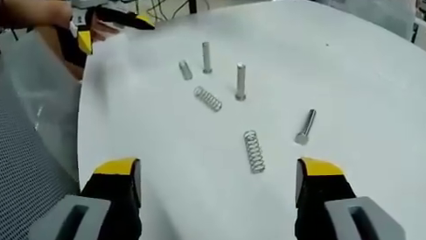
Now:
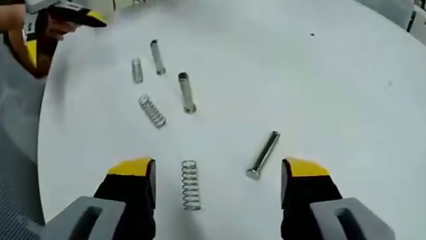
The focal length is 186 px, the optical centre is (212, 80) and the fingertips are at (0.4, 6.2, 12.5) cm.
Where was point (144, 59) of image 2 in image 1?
[190, 61]
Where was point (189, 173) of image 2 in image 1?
[250, 142]
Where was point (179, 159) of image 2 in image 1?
[239, 133]
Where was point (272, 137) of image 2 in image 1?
[311, 114]
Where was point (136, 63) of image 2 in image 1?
[184, 64]
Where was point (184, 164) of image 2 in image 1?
[246, 134]
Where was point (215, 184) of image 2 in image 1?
[271, 149]
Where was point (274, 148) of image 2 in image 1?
[312, 121]
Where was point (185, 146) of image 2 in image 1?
[242, 123]
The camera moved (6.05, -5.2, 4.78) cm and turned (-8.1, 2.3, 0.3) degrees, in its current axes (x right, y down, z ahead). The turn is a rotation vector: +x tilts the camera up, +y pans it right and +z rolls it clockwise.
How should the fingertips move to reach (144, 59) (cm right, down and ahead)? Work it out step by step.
Match in image 1: (190, 61)
Lens distortion: too large to triangulate
Depth by eye: about 32.8 cm
Right of the camera: about -12.5 cm
Down from the camera: about -4.0 cm
From the fingertips = (right, down, depth) - fingertips = (-12.5, -4.0, 32.8) - (0.4, 6.2, 12.5) = (-12.9, -10.2, 20.3) cm
Would the fingertips close on that exact spot? no
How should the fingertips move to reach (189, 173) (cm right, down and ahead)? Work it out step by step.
Match in image 1: (250, 142)
Lens distortion: too large to triangulate
Depth by eye: about 17.5 cm
Right of the camera: about -2.4 cm
Down from the camera: about 9.7 cm
From the fingertips = (right, down, depth) - fingertips = (-2.4, 9.7, 17.5) - (0.4, 6.2, 12.5) = (-2.8, 3.5, 5.0) cm
Would the fingertips close on that exact spot? no
